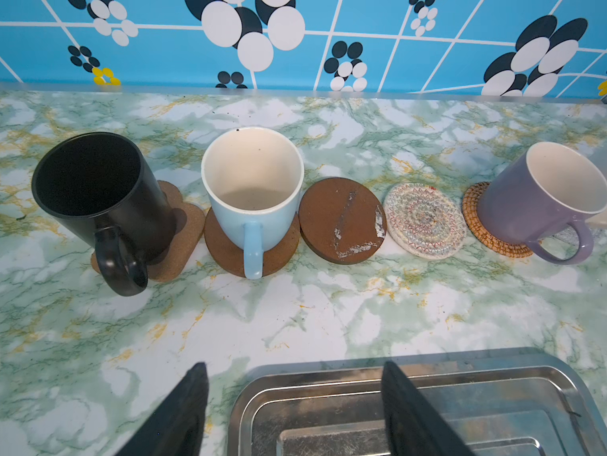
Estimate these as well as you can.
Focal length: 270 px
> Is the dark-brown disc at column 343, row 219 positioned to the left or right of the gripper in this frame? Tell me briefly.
Looks like right.
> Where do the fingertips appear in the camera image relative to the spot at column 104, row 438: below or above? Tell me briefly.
The fingertips appear above the spot at column 104, row 438 in the camera image.
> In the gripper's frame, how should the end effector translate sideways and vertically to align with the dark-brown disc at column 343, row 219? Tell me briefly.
You'd move 6.4 cm to the right and 5.5 cm down.
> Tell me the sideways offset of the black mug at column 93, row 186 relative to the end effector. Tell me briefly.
19.0 cm to the left.
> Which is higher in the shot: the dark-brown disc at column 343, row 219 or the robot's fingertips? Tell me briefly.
In the shot, the dark-brown disc at column 343, row 219 appears higher than the robot's fingertips.
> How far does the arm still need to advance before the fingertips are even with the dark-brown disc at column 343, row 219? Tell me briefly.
About 23.0 cm.
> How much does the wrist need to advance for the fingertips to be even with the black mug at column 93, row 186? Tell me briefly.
Approx. 18.5 cm.
